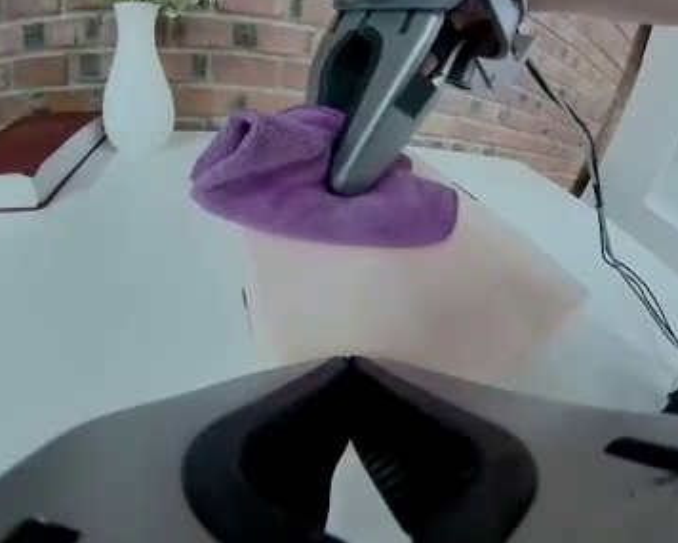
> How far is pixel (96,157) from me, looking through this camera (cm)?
That's 32.8 centimetres.
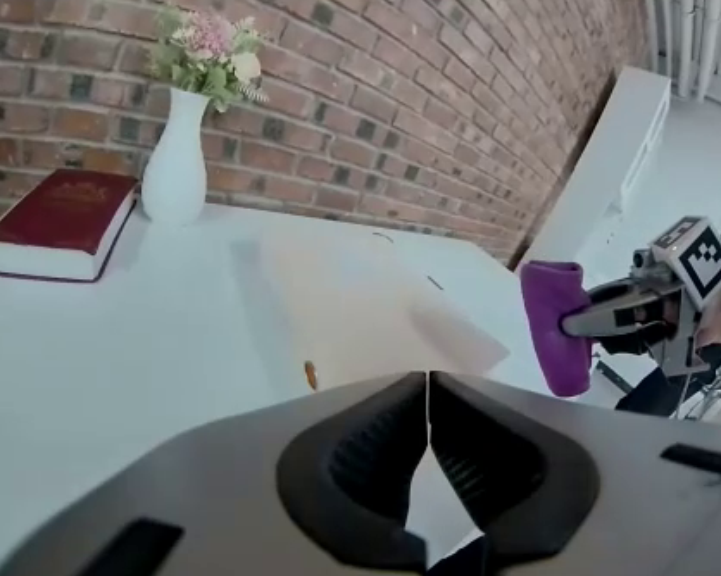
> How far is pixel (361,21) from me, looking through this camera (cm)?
That's 37.4 centimetres.
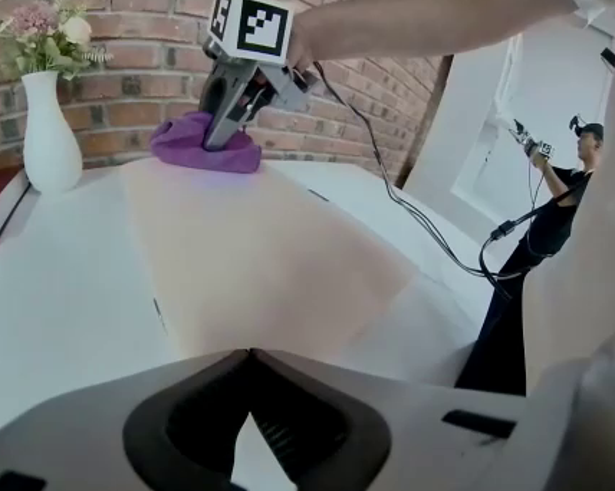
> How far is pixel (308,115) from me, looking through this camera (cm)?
That's 64.1 centimetres.
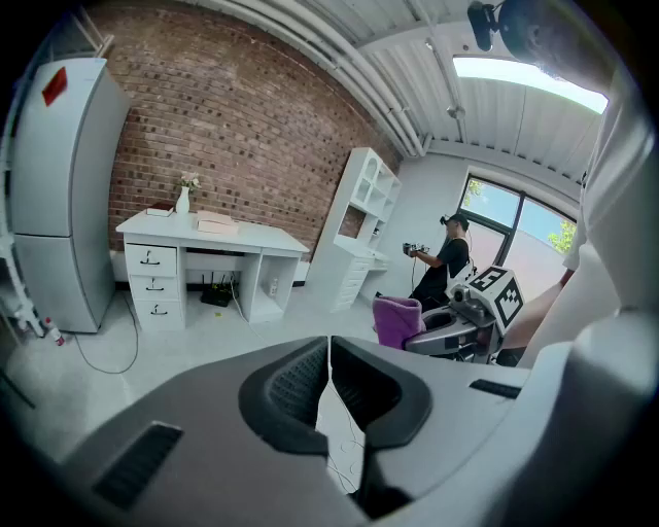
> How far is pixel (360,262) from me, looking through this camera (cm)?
That's 178.3 centimetres.
